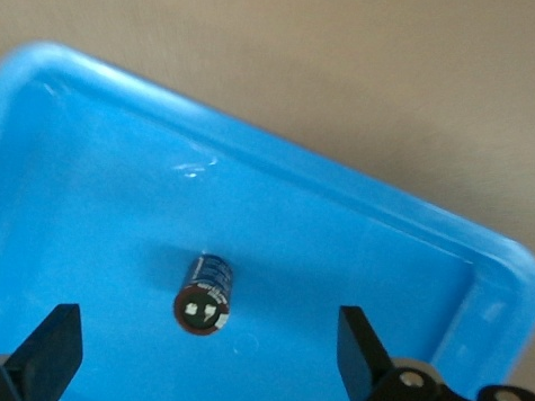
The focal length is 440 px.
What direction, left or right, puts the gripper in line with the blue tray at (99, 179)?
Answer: Left!
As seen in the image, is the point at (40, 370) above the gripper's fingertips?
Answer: No.
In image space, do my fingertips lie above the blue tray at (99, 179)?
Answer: No.
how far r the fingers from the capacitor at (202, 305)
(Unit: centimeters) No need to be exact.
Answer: The fingertips are 7 cm from the capacitor at (202, 305).
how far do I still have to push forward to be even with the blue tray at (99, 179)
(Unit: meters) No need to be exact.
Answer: 0.11 m or so.
